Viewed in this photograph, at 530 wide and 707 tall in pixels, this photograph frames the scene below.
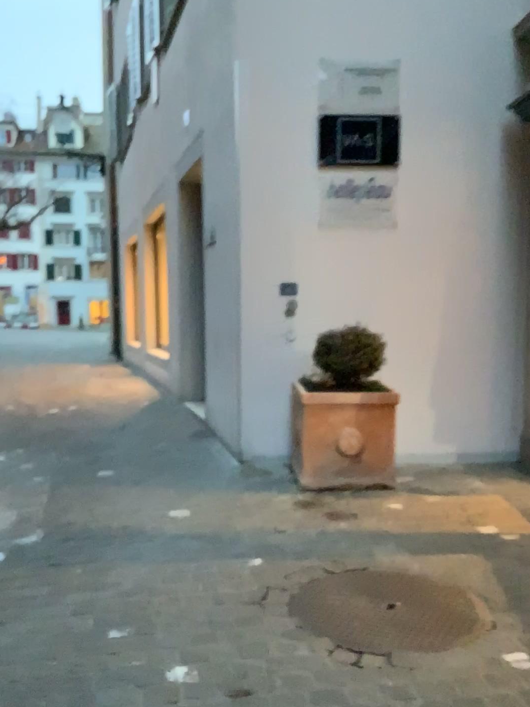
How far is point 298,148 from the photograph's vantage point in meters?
5.04

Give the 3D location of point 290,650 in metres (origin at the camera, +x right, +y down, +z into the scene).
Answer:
(0.08, 0.97, 2.57)

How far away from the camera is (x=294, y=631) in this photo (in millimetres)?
2713

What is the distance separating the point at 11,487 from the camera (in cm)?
450

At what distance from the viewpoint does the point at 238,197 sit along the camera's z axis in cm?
500

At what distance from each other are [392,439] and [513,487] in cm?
73

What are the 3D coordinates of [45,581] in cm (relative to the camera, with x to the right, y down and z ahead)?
(-87, 91, 315)

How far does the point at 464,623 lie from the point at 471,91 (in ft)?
11.4

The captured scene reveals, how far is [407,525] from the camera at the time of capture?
12.5 feet

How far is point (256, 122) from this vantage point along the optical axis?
5.04m

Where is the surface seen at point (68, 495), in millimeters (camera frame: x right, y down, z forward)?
(-1078, 777, 4361)

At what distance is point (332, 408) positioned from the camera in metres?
4.46

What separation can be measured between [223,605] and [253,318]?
235cm

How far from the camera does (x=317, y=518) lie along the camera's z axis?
3.96 metres

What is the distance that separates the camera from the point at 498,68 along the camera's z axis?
16.5 feet
